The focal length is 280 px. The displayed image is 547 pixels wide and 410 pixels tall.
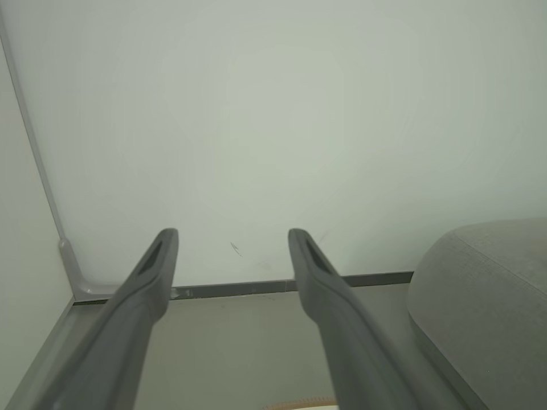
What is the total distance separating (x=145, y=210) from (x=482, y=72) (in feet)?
3.203

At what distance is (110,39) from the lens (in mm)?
581

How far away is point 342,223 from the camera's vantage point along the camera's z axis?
881 millimetres

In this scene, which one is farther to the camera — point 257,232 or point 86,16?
point 257,232

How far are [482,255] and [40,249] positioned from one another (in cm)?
97.3

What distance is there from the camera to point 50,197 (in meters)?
0.674

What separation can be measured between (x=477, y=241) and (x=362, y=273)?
0.432m

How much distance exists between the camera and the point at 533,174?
92.8 centimetres

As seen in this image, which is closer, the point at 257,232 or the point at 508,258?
the point at 508,258

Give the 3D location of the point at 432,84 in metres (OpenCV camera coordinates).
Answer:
(0.411, -0.312, 0.752)

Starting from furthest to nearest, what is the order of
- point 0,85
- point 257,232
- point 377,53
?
point 257,232
point 377,53
point 0,85

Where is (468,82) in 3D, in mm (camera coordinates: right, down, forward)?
(511, -321, 766)

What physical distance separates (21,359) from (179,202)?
50.7 cm

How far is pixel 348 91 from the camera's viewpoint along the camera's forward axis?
0.723 meters

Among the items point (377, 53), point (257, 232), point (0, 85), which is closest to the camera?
point (0, 85)

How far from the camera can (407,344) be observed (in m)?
0.758

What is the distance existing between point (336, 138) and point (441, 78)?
0.995 ft

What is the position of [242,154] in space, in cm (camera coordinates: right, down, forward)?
(-8.3, -13.4, 74.2)

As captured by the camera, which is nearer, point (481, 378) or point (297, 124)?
point (481, 378)

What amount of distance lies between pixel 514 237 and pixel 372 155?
36.1cm

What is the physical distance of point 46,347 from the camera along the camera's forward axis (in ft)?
2.077

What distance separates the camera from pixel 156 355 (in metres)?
0.694

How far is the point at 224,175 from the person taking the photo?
757 millimetres
